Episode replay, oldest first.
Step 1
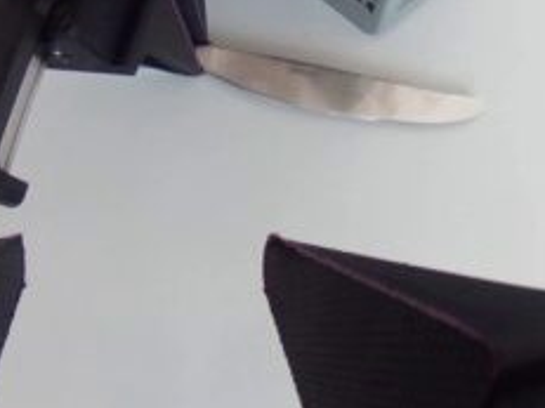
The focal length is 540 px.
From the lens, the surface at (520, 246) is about 20.3 cm away.
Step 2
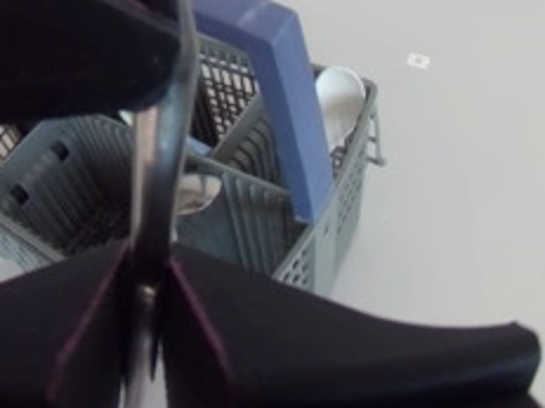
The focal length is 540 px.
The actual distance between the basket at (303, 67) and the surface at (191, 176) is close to 9.0 cm.
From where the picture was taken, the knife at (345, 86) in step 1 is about 21.8 cm away.
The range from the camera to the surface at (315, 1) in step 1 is 23.0 cm.
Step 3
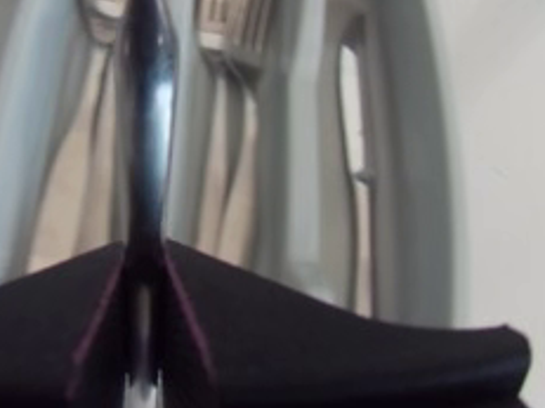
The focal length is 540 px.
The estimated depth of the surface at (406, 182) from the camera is 25.9 cm.
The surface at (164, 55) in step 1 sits 16.4 cm from the camera.
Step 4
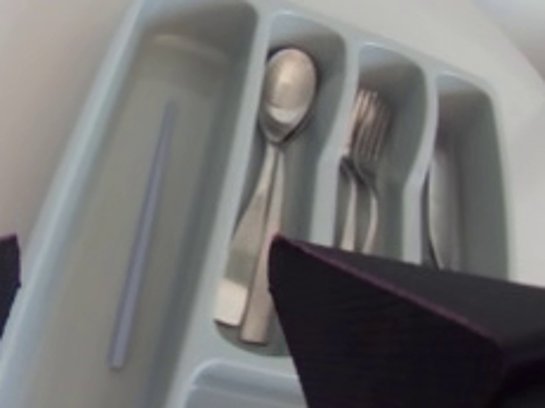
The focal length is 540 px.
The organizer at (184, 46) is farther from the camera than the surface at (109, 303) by 9.3 cm.
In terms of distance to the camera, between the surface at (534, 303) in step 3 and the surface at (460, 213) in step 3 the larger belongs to the surface at (534, 303) in step 3.
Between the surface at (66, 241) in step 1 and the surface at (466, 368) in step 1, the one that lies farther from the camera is the surface at (66, 241) in step 1.
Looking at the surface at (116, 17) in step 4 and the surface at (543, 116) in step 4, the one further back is the surface at (543, 116) in step 4.
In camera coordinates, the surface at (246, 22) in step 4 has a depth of 35.0 cm.
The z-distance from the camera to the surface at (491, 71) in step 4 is 51.6 cm.
